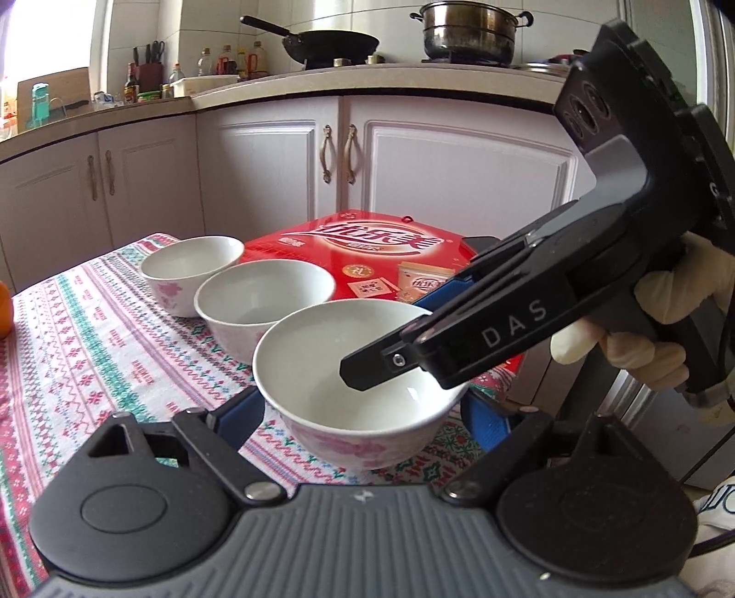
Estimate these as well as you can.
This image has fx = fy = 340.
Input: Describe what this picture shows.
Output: A gripper is at a white bowl on a cloth-covered table, with more bowls and a red box nearby, while a gloved hand holds a black device marked DAS at the right.
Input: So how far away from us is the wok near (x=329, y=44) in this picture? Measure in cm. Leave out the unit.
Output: 77
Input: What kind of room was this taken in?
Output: It was taken in a kitchen with cabinets and a countertop.
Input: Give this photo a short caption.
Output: Gripper at a bowl in a kitchen
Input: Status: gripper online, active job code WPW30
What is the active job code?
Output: WPW30
